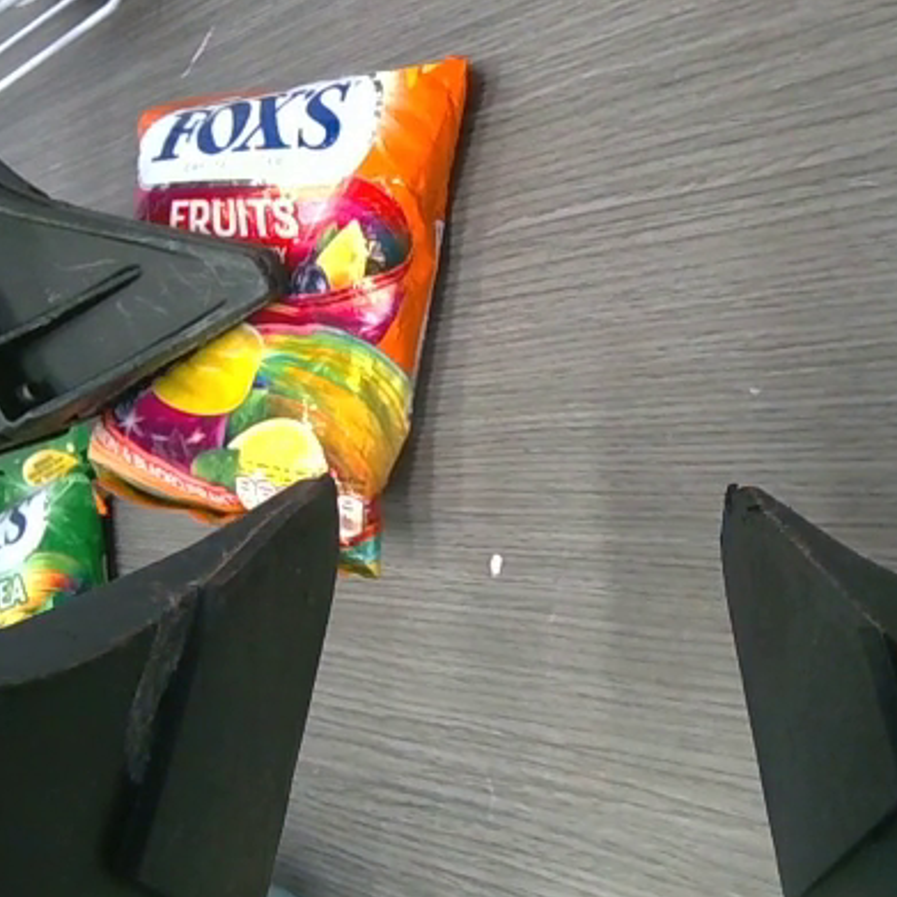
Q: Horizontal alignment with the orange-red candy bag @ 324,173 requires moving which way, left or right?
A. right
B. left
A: B
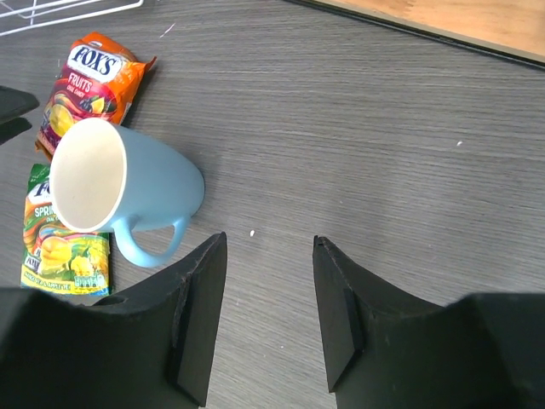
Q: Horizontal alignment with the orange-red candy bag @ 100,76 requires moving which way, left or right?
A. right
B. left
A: B
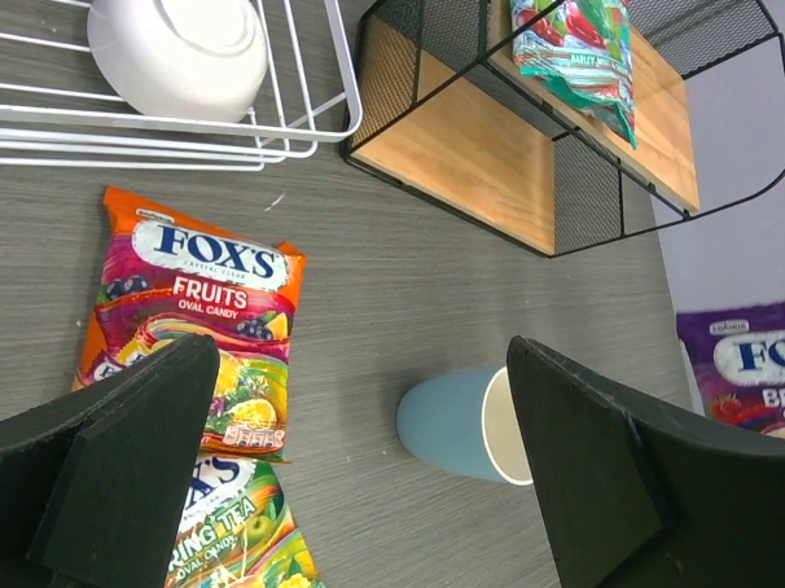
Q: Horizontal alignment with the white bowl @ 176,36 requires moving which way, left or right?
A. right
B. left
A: B
